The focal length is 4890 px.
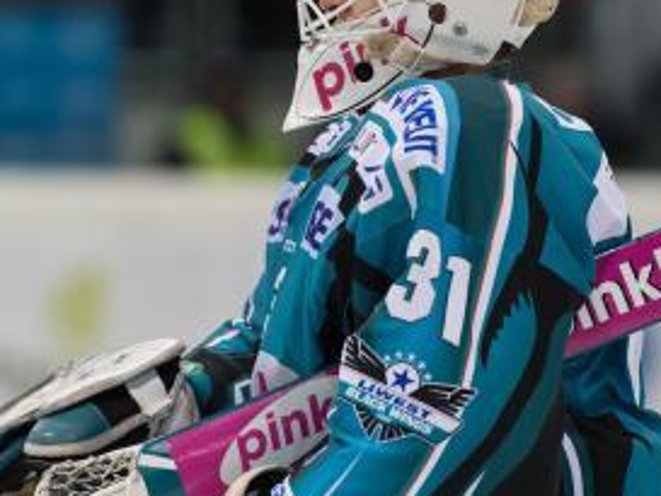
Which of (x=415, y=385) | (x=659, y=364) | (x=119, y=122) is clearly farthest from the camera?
(x=119, y=122)

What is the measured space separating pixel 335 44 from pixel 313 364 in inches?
14.5

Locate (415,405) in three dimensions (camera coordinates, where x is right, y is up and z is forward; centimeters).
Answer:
(7, -12, 388)

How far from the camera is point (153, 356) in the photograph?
4747 millimetres

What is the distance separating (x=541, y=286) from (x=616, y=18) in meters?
12.0

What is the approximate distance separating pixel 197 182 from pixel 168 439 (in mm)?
10122

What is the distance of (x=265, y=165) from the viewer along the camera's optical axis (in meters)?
15.3

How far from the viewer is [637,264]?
4217 mm

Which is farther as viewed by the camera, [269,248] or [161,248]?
[161,248]

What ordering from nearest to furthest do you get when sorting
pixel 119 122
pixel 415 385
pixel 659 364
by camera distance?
pixel 415 385 < pixel 659 364 < pixel 119 122

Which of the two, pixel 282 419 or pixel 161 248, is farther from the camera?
pixel 161 248

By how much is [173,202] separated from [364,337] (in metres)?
10.2

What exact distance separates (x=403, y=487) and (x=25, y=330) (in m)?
10.2

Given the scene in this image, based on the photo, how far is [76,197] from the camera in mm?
14288

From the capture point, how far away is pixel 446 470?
3.92 metres

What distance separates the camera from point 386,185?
402cm

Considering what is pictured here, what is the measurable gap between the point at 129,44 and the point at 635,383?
1176cm

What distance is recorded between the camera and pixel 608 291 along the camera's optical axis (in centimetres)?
422

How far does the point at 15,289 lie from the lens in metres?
14.2

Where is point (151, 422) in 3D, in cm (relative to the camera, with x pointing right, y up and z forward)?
(-17, -17, 470)

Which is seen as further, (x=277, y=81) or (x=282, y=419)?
(x=277, y=81)

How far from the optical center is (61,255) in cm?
1416

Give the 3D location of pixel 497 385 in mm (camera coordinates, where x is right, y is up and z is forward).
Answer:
(134, -111, 3930)
